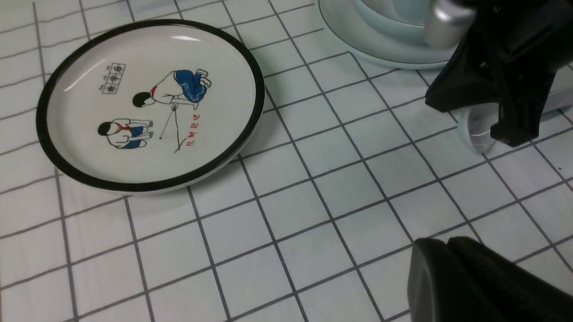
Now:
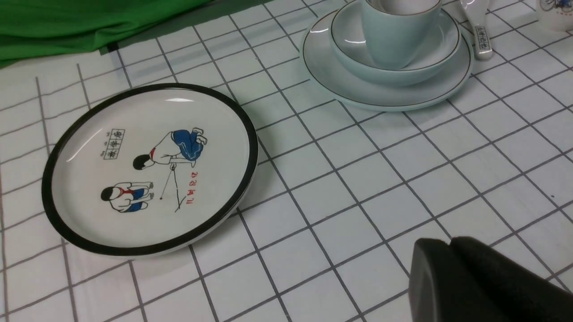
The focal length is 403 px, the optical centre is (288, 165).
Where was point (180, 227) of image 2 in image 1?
[179, 168]
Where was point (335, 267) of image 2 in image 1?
[335, 220]
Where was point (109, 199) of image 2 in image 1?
[106, 134]
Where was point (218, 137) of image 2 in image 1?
[223, 81]
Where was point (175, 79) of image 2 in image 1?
[181, 16]
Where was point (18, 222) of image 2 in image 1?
[11, 149]
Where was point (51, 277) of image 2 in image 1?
[43, 206]
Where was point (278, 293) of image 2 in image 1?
[275, 240]
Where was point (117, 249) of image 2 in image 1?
[113, 184]
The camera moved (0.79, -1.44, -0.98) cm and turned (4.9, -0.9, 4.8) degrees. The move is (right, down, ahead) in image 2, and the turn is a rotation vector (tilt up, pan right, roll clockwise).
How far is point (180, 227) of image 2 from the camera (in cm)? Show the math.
In image 1: (179, 168)
Lens distortion: small
With the camera's turn undone = (179, 168) rotated by (-4.9, 0.9, -4.8) degrees = (187, 211)
Parallax in y = 211 - 227 = -16 px
Pixels from centre = 211 - 165 = 46 px
Depth = (focal length * move down - pixels from centre * move ahead) / parallax = (403 * (-1.44) - 46 * (-0.98)) / (-16) = (-580.32 - (-45.08)) / (-16) = -535.24 / (-16) = 33.5 cm
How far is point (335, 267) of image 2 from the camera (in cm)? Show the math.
In image 1: (335, 220)
Lens distortion: small
With the camera's turn undone = (335, 220) rotated by (-4.9, 0.9, -4.8) degrees = (348, 251)
Parallax in y = 251 - 267 = -16 px
Pixels from centre = 251 - 165 = 86 px
Depth = (focal length * move down - pixels from centre * move ahead) / parallax = (403 * (-1.44) - 86 * (-0.98)) / (-16) = (-580.32 - (-84.28)) / (-16) = -496.04 / (-16) = 31.0 cm
